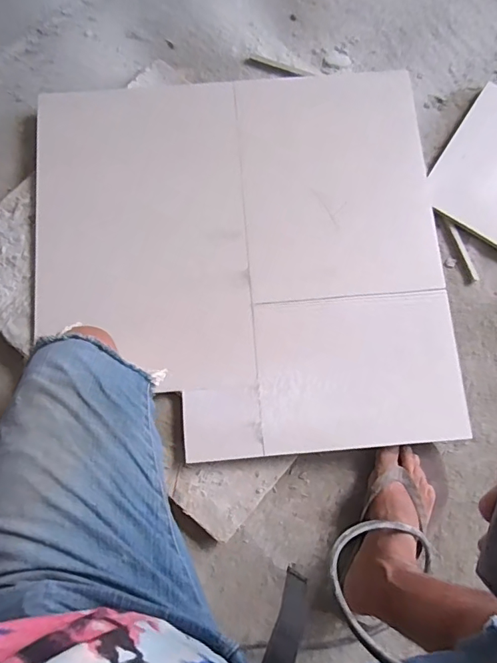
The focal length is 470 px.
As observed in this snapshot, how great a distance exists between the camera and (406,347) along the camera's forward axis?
0.644 m

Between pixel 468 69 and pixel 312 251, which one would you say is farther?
pixel 468 69

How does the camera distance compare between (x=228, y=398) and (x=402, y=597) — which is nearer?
(x=402, y=597)

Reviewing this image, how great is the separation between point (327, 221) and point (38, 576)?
56.6 cm

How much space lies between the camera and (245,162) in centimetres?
72.3

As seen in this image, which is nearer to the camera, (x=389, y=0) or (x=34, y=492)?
(x=34, y=492)

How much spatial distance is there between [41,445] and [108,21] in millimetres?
711

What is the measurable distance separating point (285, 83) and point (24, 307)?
0.527 meters

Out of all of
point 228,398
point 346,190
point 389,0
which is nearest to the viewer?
point 228,398

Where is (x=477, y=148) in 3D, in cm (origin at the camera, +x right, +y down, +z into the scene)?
(36.7, -29.3, 74.7)

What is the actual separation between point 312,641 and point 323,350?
1.271ft

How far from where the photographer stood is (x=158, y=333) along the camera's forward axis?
26.27 inches

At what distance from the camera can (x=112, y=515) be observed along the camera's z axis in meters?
0.440

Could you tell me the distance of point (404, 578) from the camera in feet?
1.723

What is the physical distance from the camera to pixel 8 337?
0.669 meters

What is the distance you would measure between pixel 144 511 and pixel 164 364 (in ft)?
0.781

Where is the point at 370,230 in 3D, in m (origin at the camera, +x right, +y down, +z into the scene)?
(0.183, -0.151, 0.697)

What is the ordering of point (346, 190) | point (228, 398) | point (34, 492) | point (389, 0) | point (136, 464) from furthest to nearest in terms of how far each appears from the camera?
point (389, 0) → point (346, 190) → point (228, 398) → point (136, 464) → point (34, 492)

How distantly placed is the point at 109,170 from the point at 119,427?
0.417 metres

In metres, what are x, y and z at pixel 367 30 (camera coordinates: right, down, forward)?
(0.202, -0.511, 0.791)

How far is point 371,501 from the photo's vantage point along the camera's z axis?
2.041 ft

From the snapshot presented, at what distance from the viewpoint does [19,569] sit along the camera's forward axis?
397mm

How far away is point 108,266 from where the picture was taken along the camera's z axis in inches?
26.90
